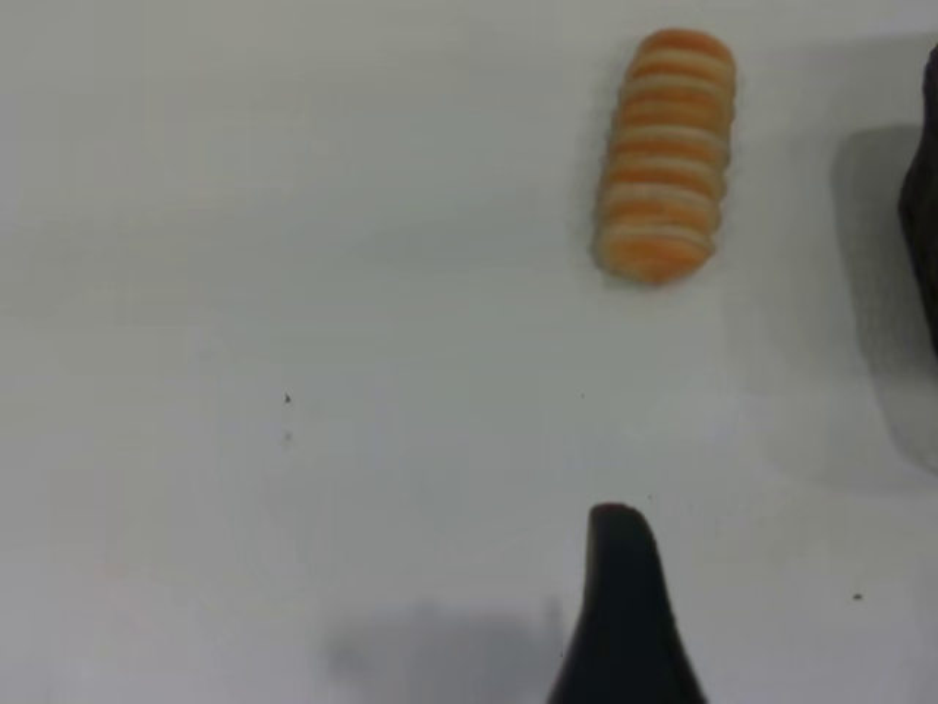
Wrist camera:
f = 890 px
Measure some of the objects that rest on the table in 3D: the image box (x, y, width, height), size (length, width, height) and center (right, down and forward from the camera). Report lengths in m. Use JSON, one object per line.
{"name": "orange striped bread roll", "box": [595, 29, 141, 254], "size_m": [0.142, 0.061, 0.037], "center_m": [0.106, -0.104, 0.487]}

